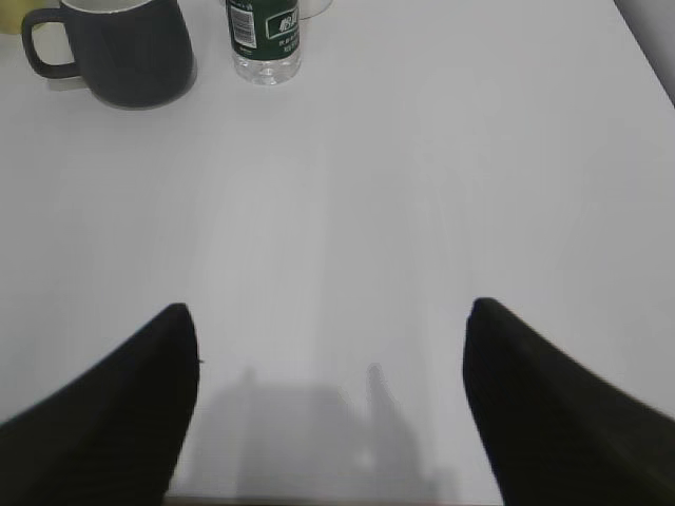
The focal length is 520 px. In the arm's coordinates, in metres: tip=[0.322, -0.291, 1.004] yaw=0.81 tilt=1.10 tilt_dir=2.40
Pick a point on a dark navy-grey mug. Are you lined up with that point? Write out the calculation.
Dark navy-grey mug: at (121, 54)
Going straight down, the gripper lands at: (343, 496)
Error right in the picture ≈ -0.145 m
Error up in the picture ≈ 0.270 m
Picture right, in the arm's axes = (cos(yaw), sin(yaw)) = (cos(0.81), sin(0.81)) = (0.689, 0.724)
Picture up, in the arm's axes = (-sin(yaw), cos(yaw)) = (-0.724, 0.689)
Move = error right × picture right + error up × picture up = -0.145 × (0.689, 0.724) + 0.270 × (-0.724, 0.689) = (-0.295, 0.081) m
Goal = tip + move = (0.322, -0.291) + (-0.295, 0.081) = (0.027, -0.210) m
Length of the move = √((-0.295)² + 0.081²) = 0.306 m
Lined up (within 0.02 m)? 0.306 ≥ 0.02, so no
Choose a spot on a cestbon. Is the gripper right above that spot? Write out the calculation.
Cestbon: at (265, 36)
Going straight down, the gripper lands at: (343, 496)
Error right in the picture ≈ -0.050 m
Error up in the picture ≈ 0.307 m
Picture right, in the arm's axes = (cos(yaw), sin(yaw)) = (cos(0.81), sin(0.81)) = (0.689, 0.724)
Picture up, in the arm's axes = (-sin(yaw), cos(yaw)) = (-0.724, 0.689)
Move = error right × picture right + error up × picture up = -0.050 × (0.689, 0.724) + 0.307 × (-0.724, 0.689) = (-0.257, 0.175) m
Goal = tip + move = (0.322, -0.291) + (-0.257, 0.175) = (0.065, -0.116) m
Length of the move = √((-0.257)² + 0.175²) = 0.311 m
Lined up (within 0.02 m)? 0.311 ≥ 0.02, so no
